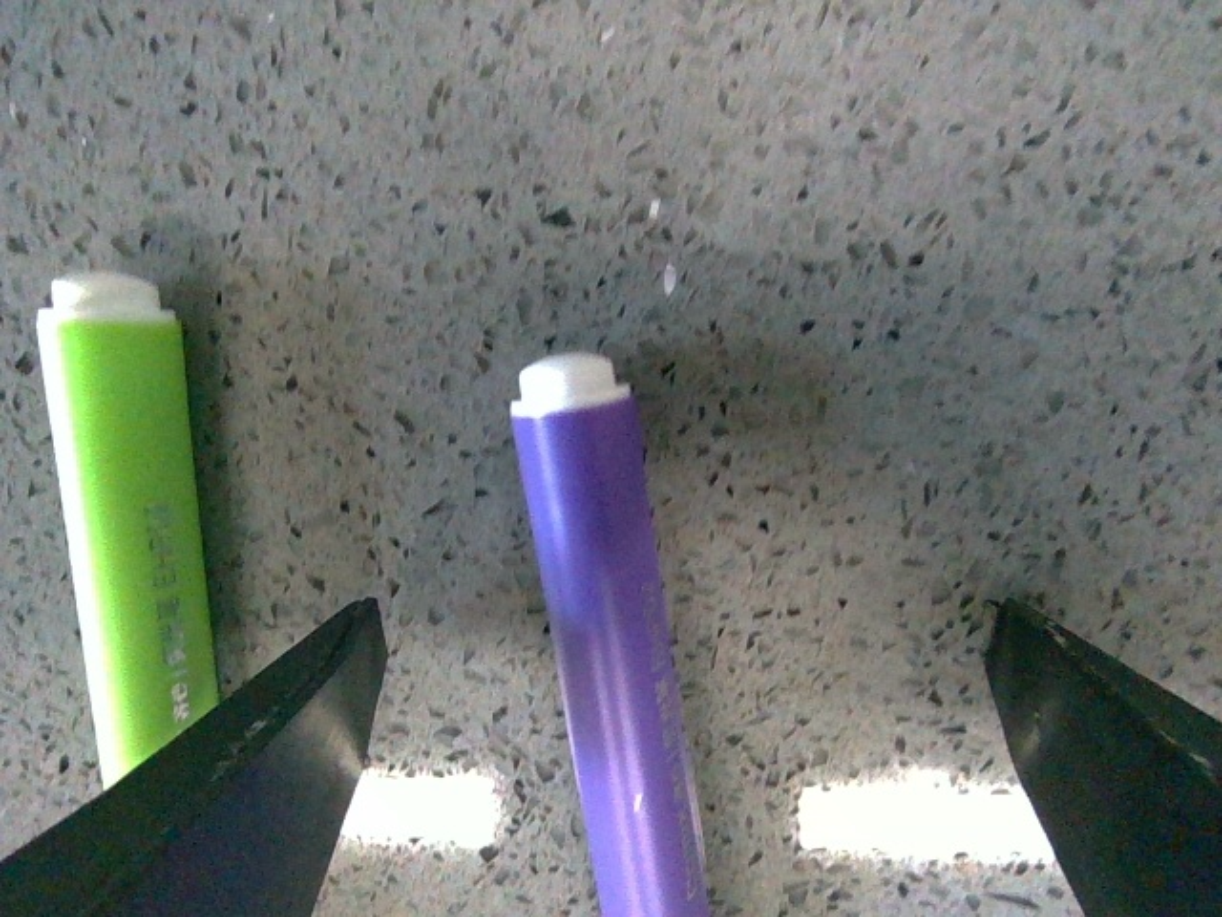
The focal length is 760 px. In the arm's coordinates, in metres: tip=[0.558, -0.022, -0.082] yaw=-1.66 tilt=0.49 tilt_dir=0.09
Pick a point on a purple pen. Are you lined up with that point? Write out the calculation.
Purple pen: at (579, 440)
Where the gripper would land: (676, 630)
Error right in the image ≈ -0.012 m
Error up in the image ≈ 0.025 m
Image right, in the arm's axes = (cos(yaw), sin(yaw)) = (cos(-1.66), sin(-1.66)) = (-0.089, -0.996)
Image up, in the arm's axes = (-sin(yaw), cos(yaw)) = (0.996, -0.089)
Move = error right * image right + error up * image up = -0.012 * (-0.089, -0.996) + 0.025 * (0.996, -0.089) = (0.026, 0.010) m
New position = tip + move = (0.558, -0.022) + (0.026, 0.010) = (0.584, -0.012) m
Length of the move = sqrt(0.026^2 + 0.010^2) = 0.028 m
Lined up (within 0.02 m)? 0.028 >= 0.02, so no
